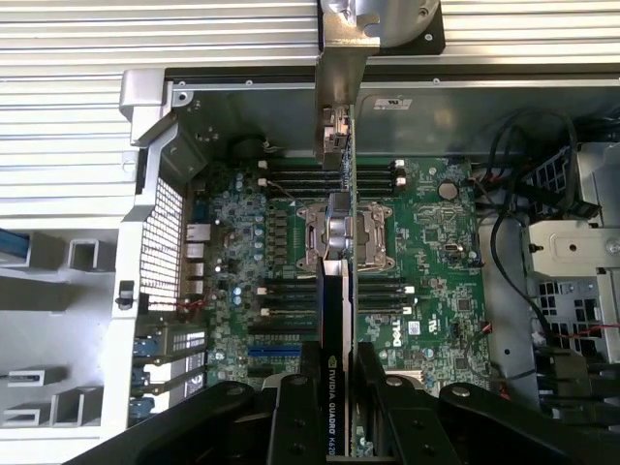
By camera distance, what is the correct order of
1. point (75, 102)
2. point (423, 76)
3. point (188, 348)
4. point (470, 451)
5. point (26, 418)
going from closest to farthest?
point (470, 451), point (423, 76), point (188, 348), point (26, 418), point (75, 102)

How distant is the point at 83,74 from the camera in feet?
1.566

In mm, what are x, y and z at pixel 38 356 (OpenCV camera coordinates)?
(-289, 127, 402)

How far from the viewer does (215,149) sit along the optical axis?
39.3 cm

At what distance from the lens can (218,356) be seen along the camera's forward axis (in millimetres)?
383

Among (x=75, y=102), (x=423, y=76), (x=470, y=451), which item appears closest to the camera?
(x=470, y=451)

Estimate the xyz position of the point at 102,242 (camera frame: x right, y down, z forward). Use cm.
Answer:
(-21.6, 0.6, 39.4)

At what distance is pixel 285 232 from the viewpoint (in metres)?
0.405

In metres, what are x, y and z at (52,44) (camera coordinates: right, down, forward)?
(-0.332, -0.248, 0.488)

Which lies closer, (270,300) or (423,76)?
(423,76)

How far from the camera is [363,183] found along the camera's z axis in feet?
1.367

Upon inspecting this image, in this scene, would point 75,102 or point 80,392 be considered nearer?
point 80,392

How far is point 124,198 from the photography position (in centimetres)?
44.3

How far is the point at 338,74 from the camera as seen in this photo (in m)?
0.148

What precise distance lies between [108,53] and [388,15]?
0.352 metres

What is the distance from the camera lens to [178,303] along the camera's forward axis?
358 millimetres

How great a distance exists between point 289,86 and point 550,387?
0.324m

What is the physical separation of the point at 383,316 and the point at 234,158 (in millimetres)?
229

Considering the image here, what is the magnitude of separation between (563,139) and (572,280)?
136 millimetres

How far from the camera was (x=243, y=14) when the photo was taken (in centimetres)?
49.2

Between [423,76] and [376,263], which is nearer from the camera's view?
[423,76]

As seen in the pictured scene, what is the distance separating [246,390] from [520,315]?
1.240 ft

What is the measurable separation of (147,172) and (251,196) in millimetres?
143
